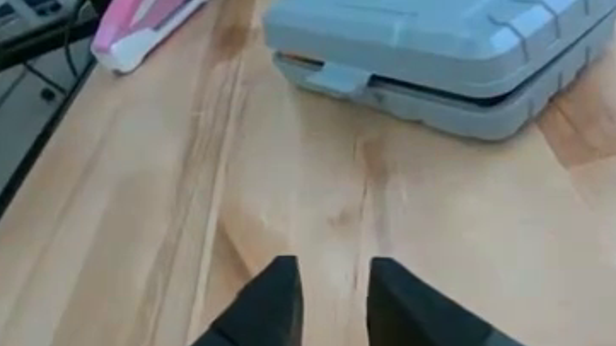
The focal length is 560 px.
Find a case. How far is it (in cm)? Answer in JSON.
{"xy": [444, 38], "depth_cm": 27.1}
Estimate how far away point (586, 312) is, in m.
0.203
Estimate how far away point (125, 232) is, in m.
0.353
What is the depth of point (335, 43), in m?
0.331
